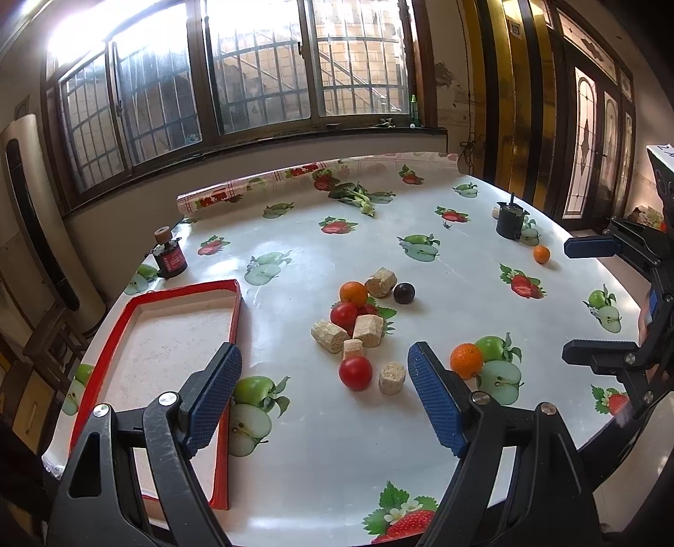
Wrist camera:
Question: Which side of the red tomato seen at [354, 369], left or right in the camera view, faces away from the orange seen at [466, 361]?
Answer: left

Question: Viewing this image upside down (turned, not mirrored), which side of the orange seen at [466, 361] is the red tomato seen at [354, 369] on, left or right?
Answer: right

